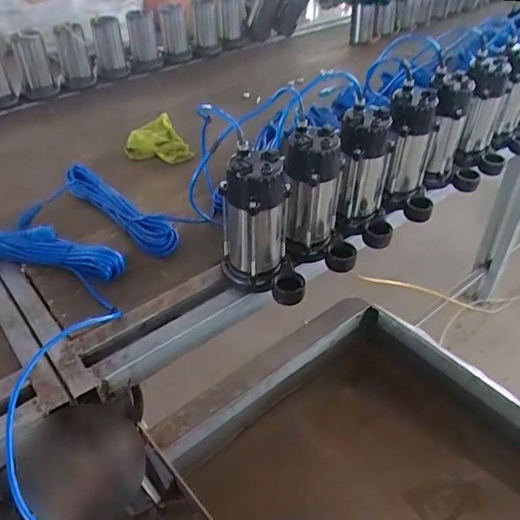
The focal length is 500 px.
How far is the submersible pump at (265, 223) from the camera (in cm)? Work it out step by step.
Opposite edges: (244, 141), (266, 291)
Physical span ≈ 24.7 cm
Span in pixels = √((266 − 244)² + (291 − 141)²) = 152 px
Depth = focal length × physical span / span in pixels = 500 × 24.7 / 152 = 81.2 cm
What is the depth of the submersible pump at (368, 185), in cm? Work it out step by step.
Opposite edges: (368, 105), (365, 244)
Physical span ≈ 26.9 cm
Span in pixels = √((368 − 365)² + (244 − 105)²) = 139 px
Depth = focal length × physical span / span in pixels = 500 × 26.9 / 139 = 96.8 cm
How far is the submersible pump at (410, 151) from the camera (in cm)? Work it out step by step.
Opposite edges: (416, 85), (407, 218)
Physical span ≈ 27.1 cm
Span in pixels = √((416 − 407)² + (218 − 85)²) = 133 px
Depth = focal length × physical span / span in pixels = 500 × 27.1 / 133 = 101.9 cm
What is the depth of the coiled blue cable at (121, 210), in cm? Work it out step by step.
Opposite edges: (66, 171), (175, 249)
Physical span ≈ 27.7 cm
Span in pixels = √((175 − 66)² + (249 − 171)²) = 134 px
Depth = focal length × physical span / span in pixels = 500 × 27.7 / 134 = 103.4 cm
